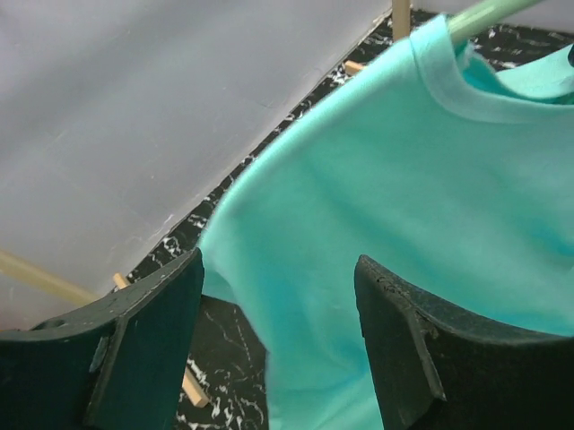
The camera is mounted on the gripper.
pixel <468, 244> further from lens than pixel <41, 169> No
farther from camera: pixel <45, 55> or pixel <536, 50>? Pixel <536, 50>
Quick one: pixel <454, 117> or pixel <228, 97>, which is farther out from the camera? Pixel <228, 97>
